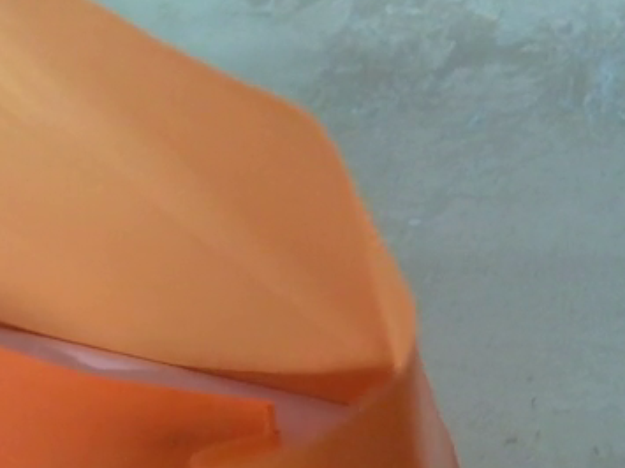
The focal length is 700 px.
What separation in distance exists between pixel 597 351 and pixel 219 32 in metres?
0.253

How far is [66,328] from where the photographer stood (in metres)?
0.115

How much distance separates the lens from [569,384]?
229 millimetres

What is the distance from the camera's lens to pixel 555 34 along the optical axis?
0.304 metres

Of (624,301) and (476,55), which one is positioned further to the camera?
(476,55)

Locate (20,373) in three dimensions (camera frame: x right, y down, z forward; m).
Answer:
(-0.048, 0.023, 0.114)

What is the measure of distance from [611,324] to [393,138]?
4.80 inches

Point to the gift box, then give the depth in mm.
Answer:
[147,363], 112 mm

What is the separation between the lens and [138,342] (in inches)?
4.42

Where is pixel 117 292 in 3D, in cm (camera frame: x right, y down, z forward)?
(-3.2, 1.0, 11.3)

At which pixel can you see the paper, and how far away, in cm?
(32, 169), 11.7 cm

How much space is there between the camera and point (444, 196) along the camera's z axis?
282mm

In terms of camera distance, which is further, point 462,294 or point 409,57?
point 409,57

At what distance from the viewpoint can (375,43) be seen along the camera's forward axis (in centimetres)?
33.6

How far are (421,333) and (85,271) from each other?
0.541ft

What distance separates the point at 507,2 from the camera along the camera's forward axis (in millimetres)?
322

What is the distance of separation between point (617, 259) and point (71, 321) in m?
0.198

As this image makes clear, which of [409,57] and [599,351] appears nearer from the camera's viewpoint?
[599,351]

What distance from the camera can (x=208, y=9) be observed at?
391mm
